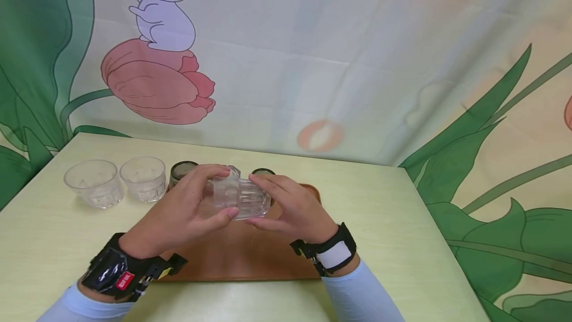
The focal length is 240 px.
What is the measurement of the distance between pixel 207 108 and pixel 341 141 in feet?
1.334

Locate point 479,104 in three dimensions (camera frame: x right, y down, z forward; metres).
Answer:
(0.459, -0.150, 0.585)

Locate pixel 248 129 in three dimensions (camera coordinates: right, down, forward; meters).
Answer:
(-0.119, -0.093, 0.656)

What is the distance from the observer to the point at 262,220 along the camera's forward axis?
0.366 meters

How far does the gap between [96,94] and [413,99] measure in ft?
2.595

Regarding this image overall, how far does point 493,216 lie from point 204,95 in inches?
28.28

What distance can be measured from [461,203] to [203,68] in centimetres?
71.4

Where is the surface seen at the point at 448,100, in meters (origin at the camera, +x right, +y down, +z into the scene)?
(0.417, -0.176, 0.636)

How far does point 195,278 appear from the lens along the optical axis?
445 mm

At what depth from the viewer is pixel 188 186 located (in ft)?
1.017

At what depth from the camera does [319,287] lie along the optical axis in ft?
1.581

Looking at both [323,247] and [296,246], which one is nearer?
[323,247]

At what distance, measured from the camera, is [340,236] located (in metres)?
0.371

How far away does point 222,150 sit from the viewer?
727 millimetres

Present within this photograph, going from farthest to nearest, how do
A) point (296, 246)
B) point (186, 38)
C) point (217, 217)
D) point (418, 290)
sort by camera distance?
point (418, 290)
point (186, 38)
point (296, 246)
point (217, 217)

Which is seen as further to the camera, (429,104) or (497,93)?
(429,104)

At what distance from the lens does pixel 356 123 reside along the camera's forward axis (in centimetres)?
70.0

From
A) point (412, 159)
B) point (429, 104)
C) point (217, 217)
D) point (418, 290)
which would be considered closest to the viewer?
point (217, 217)

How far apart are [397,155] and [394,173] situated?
73 millimetres

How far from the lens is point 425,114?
69.1 centimetres

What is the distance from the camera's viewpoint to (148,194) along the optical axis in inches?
20.67

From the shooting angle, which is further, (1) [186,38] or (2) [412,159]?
(2) [412,159]

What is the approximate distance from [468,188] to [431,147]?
0.179m
